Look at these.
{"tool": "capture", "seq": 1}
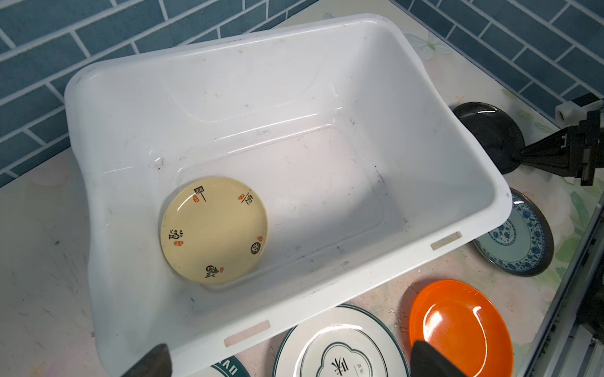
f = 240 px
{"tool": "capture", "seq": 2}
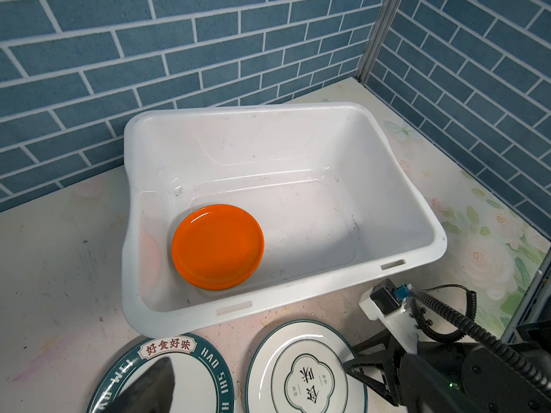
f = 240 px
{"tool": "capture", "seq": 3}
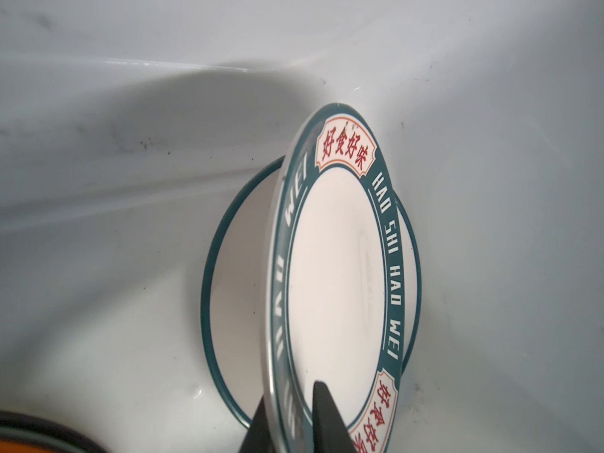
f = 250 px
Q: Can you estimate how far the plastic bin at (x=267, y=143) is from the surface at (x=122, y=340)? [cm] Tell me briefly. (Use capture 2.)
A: That's roughly 39.0 cm.
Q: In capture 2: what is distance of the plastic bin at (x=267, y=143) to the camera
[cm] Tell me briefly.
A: I'd estimate 48.6 cm.
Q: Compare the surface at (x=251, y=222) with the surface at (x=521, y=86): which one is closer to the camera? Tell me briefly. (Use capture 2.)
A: That would be the surface at (x=251, y=222).
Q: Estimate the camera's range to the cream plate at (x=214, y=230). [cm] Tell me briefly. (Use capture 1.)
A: Somewhere near 35.1 cm.
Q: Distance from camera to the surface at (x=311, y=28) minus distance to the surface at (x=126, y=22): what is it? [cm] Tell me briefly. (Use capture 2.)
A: By about 21.5 cm.
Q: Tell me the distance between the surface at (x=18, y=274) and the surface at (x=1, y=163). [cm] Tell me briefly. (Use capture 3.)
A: It comes to 4.0 cm.
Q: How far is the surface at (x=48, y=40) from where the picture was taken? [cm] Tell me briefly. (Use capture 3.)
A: It's about 7.3 cm away.
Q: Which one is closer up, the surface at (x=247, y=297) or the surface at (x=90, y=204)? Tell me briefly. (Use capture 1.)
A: The closer one is the surface at (x=90, y=204).
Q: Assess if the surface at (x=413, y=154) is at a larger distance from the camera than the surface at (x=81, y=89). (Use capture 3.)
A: Yes.
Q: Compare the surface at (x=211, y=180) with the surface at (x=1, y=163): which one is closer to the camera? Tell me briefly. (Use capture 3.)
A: The surface at (x=1, y=163) is nearer.
